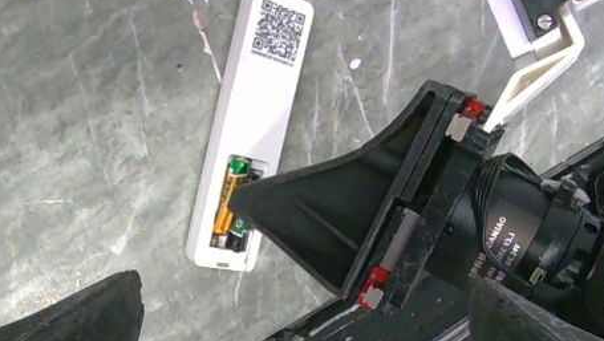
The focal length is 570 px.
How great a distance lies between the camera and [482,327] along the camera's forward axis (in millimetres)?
131

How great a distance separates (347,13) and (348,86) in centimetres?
4.2

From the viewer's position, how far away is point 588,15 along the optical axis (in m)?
0.45

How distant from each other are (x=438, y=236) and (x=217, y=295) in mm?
154

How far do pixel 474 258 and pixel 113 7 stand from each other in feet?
0.68

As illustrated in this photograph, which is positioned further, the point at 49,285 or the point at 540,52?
the point at 49,285

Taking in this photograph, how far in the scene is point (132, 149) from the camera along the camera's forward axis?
0.980ft

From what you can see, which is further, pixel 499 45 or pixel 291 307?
pixel 499 45

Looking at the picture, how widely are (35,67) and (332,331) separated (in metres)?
0.23

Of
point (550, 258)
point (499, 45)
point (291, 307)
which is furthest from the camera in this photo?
point (499, 45)

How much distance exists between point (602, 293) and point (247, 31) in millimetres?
203

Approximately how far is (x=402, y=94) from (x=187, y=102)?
141 mm

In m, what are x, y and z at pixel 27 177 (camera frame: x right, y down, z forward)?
(-0.130, 0.004, 0.277)

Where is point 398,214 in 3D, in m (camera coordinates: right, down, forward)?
(0.041, 0.018, 0.238)

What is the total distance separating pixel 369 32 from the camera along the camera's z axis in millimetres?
355

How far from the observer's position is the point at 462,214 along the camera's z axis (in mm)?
231

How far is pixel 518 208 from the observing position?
0.750 ft

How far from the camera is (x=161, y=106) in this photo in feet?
0.99

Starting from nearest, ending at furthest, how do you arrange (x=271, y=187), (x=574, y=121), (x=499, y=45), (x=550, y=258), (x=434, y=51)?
(x=550, y=258)
(x=271, y=187)
(x=434, y=51)
(x=499, y=45)
(x=574, y=121)

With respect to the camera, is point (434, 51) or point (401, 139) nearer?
point (401, 139)

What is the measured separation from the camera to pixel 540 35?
219mm

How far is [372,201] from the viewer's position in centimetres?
25.0

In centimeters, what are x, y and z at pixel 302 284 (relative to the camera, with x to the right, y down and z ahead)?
(0.0, 7.1, 35.4)
